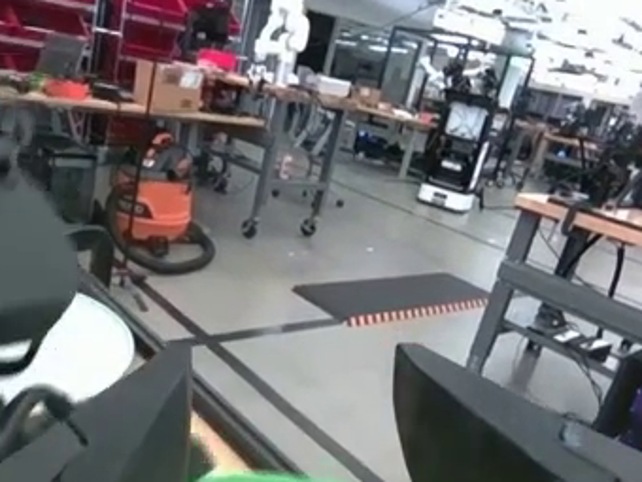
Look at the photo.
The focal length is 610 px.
1. Which of the spot at pixel [157, 76] and the spot at pixel [218, 241] is at the front, depth-wise? Answer in a sentence.
Measured from the camera, the closer of the spot at pixel [157, 76] and the spot at pixel [218, 241] is the spot at pixel [157, 76].
2. Depth reading at the spot at pixel [340, 358] (metres)? Answer in a sentence.
The estimated depth of the spot at pixel [340, 358] from the camera is 2.64m.
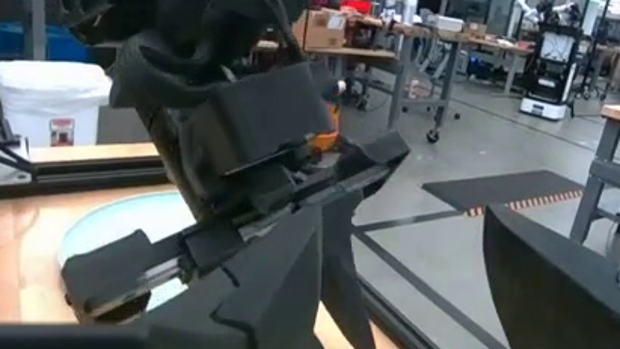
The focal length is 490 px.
3. Which of the spot at pixel [141, 200] and the spot at pixel [80, 117] is at the front, depth-wise? Answer in a sentence.
Measured from the camera, the closer of the spot at pixel [141, 200] and the spot at pixel [80, 117] is the spot at pixel [141, 200].
4. Depth reading at the spot at pixel [507, 154] (metres)? Answer in a sentence.
The estimated depth of the spot at pixel [507, 154] from the camera is 4.04m.
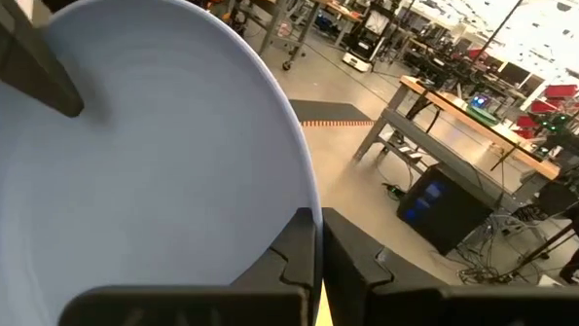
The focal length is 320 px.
5. Which of the spot at pixel [104, 292] and the spot at pixel [247, 112] is at the front, depth-wise? Answer in a sentence.
Measured from the camera, the closer of the spot at pixel [104, 292] and the spot at pixel [247, 112] is the spot at pixel [104, 292].
6. Depth reading at the spot at pixel [403, 201] (metres)? Answer in a sentence.
The estimated depth of the spot at pixel [403, 201] from the camera is 2.40m.
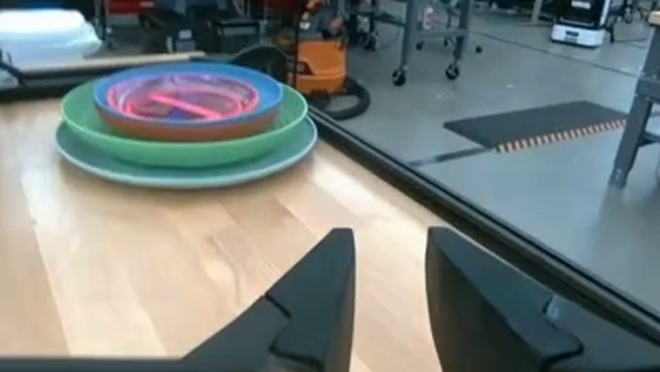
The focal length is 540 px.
7. Which of the spot at pixel [203, 34] and the spot at pixel [180, 226] is at the front, depth-wise? Answer in a sentence.
Measured from the camera, the closer of the spot at pixel [203, 34] and the spot at pixel [180, 226] is the spot at pixel [180, 226].
8. Depth reading at the spot at pixel [341, 110] (metres)? Answer in a sentence.
The estimated depth of the spot at pixel [341, 110] from the camera is 3.23m.
